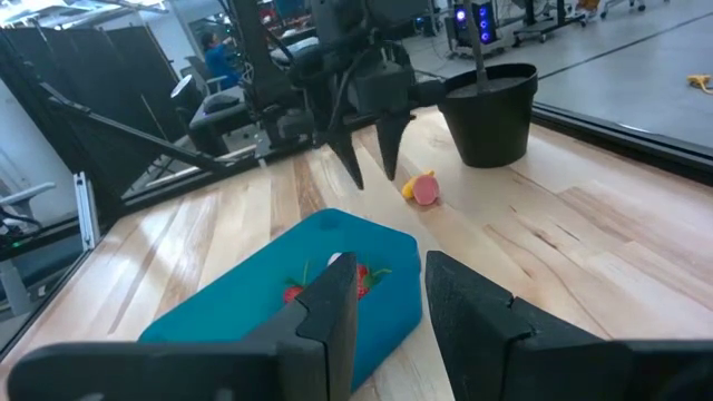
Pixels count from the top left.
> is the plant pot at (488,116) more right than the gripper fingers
Yes.
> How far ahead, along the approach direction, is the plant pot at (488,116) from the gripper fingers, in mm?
Roughly 319 millimeters.
